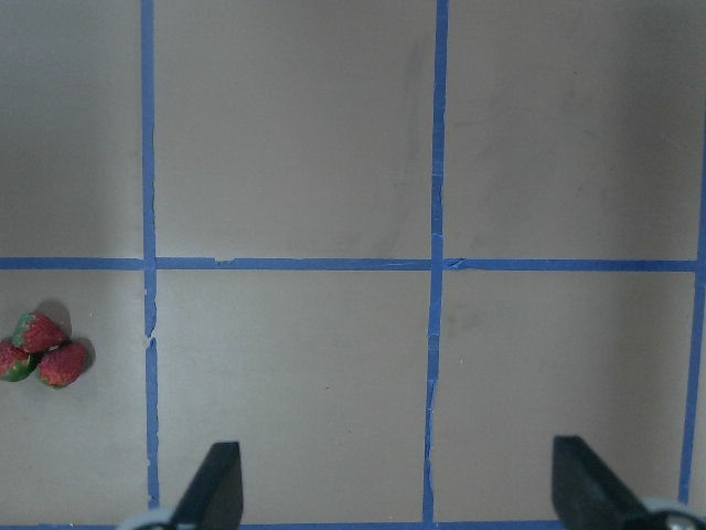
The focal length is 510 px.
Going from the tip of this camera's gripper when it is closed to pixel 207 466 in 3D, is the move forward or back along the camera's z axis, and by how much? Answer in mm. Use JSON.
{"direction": "back", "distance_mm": 31}

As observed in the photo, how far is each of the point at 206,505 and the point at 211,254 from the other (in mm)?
337

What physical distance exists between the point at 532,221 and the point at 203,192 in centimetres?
28.1

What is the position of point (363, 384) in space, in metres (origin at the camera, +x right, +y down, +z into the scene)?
(0.008, 0.103, 0.449)

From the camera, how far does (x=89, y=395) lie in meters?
0.44

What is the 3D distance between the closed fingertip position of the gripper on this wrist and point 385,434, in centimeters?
30.9

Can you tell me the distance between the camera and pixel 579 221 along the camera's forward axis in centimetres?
44.3

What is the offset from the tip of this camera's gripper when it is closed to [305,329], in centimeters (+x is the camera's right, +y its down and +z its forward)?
(-5.5, -0.4, 28.2)

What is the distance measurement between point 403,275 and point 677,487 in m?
0.33

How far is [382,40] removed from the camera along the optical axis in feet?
1.38

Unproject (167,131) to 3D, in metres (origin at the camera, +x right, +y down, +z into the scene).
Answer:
(-0.154, -0.111, 0.421)

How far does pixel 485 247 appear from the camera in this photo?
44.2 centimetres

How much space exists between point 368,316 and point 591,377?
20.8 centimetres

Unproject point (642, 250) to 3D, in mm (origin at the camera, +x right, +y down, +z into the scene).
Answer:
(252, -15, 448)

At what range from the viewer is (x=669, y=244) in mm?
448

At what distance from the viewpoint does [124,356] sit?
1.436 ft

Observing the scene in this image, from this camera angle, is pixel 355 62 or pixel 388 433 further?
pixel 388 433

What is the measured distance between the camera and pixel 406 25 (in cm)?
42.1

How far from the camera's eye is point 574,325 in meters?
0.45

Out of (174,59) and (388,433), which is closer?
(174,59)

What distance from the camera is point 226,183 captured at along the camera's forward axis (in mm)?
428

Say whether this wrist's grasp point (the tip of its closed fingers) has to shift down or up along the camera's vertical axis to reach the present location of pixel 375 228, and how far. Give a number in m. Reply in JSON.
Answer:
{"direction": "up", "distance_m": 0.091}

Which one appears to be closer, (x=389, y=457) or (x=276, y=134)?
(x=276, y=134)

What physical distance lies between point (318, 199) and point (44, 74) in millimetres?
243

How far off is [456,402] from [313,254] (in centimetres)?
18.2
